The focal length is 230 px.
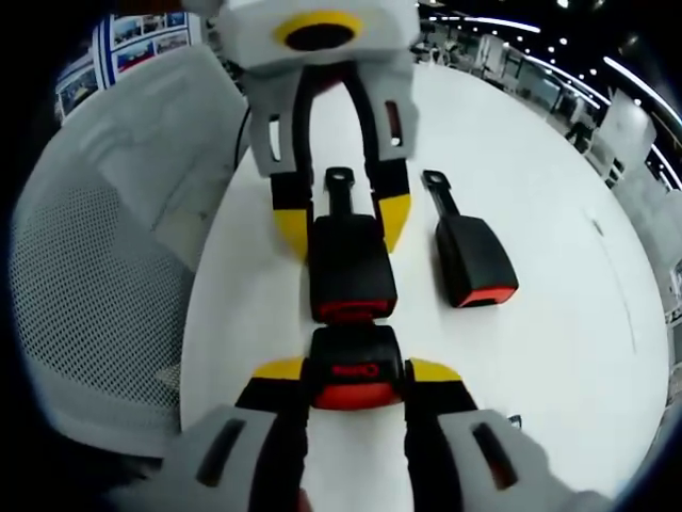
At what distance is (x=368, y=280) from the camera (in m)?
0.13

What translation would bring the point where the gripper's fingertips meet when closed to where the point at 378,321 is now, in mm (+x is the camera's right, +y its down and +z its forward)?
(16, -22, 18)

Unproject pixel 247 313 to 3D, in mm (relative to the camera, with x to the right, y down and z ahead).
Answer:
(-68, 36, 142)

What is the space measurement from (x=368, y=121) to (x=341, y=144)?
0.530ft

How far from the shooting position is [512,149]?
31.0 cm

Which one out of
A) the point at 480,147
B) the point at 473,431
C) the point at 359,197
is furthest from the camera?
the point at 480,147

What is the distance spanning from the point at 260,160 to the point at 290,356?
11.8 cm

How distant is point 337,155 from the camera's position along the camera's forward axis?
24.1 centimetres

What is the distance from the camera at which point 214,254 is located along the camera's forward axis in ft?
0.54

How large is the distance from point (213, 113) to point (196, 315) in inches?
10.77

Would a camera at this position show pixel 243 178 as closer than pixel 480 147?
Yes

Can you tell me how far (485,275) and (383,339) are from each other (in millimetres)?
81

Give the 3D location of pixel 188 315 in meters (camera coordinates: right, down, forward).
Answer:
(-0.120, 0.041, 0.136)

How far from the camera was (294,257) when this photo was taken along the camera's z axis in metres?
0.17

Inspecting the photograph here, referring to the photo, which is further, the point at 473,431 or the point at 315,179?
the point at 315,179

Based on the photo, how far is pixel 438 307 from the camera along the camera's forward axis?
0.488 feet

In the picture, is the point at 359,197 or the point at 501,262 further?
the point at 359,197

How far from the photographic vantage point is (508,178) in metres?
0.25

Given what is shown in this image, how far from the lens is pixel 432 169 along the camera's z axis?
0.24 metres

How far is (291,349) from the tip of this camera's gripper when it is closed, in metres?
0.04

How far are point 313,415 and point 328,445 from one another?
0.02m

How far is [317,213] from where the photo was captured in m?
0.19

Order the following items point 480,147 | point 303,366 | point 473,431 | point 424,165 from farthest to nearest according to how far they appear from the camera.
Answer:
1. point 480,147
2. point 424,165
3. point 303,366
4. point 473,431

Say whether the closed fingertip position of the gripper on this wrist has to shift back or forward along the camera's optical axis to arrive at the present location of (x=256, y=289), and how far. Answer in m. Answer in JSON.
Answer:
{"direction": "forward", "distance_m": 0.025}

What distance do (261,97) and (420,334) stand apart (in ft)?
0.57

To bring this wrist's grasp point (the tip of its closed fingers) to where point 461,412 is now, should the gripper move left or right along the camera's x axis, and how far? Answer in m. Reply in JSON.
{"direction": "right", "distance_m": 0.036}

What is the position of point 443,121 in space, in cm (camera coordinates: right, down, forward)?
(17.9, -26.0, 33.4)
